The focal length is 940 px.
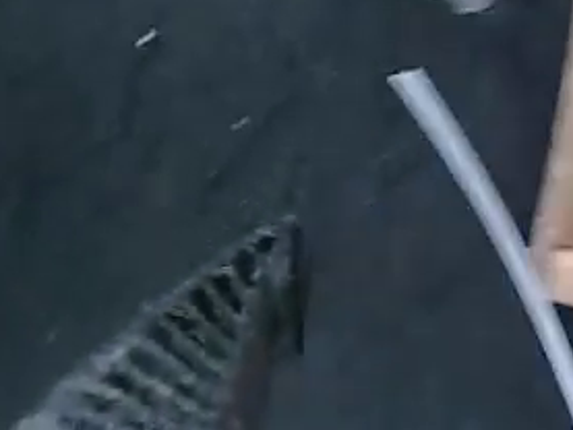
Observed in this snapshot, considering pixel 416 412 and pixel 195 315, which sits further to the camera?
pixel 416 412

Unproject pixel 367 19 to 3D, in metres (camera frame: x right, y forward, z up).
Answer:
(0.016, 0.182, 0.038)

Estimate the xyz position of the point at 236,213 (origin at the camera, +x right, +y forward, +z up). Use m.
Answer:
(-0.010, 0.189, 0.000)

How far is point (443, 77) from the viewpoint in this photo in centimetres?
17.9

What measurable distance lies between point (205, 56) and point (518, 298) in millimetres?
78

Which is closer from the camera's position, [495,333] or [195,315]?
[195,315]

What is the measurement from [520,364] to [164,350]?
9.1cm

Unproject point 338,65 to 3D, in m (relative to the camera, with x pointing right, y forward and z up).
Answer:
(0.010, 0.184, 0.030)

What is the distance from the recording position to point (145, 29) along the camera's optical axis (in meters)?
0.19

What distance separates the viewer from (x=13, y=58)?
0.20m

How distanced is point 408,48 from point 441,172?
0.083ft

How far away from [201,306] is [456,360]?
0.08 meters

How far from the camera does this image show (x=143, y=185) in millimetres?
194

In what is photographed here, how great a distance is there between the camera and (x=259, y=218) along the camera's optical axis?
7.42 inches

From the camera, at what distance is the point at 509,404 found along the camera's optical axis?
0.587 ft

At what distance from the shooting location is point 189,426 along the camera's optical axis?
0.10 meters

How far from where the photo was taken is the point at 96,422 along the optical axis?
0.326 feet

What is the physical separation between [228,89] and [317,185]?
26 millimetres

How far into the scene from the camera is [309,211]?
0.19 m
